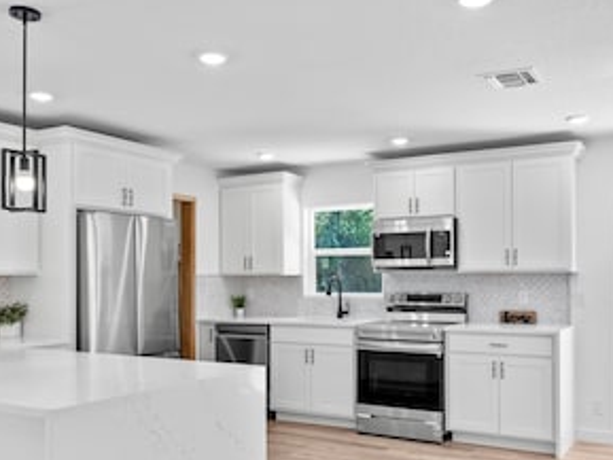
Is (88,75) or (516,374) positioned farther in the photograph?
(516,374)

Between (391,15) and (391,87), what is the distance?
1096 millimetres

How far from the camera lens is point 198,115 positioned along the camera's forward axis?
4759mm

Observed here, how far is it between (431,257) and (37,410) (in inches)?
159

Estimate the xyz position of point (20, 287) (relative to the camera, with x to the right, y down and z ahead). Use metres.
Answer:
(-2.08, 0.43, 5.17)

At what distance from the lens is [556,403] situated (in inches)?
186

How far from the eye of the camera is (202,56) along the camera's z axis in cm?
351

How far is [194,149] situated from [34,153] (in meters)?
2.82

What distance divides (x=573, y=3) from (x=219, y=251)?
4684 millimetres

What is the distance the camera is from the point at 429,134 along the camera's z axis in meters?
5.26

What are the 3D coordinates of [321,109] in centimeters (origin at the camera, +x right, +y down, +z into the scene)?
(11, -78, 456)

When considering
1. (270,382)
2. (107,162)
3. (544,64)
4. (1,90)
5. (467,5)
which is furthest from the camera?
(270,382)

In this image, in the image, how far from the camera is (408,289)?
6.13 m

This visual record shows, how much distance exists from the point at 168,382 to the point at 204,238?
419 centimetres

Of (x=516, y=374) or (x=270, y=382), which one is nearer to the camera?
(x=516, y=374)

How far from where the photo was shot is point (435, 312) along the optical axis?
19.4 ft

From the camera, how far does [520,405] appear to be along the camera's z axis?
4892 mm

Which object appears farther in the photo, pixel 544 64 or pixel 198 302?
pixel 198 302

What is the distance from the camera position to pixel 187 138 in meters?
5.49

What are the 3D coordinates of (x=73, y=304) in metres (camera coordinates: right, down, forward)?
(-1.61, 0.52, 4.87)

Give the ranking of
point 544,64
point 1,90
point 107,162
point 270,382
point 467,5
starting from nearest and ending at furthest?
1. point 467,5
2. point 544,64
3. point 1,90
4. point 107,162
5. point 270,382

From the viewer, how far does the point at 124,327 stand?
510cm

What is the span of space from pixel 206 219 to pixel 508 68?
3823mm
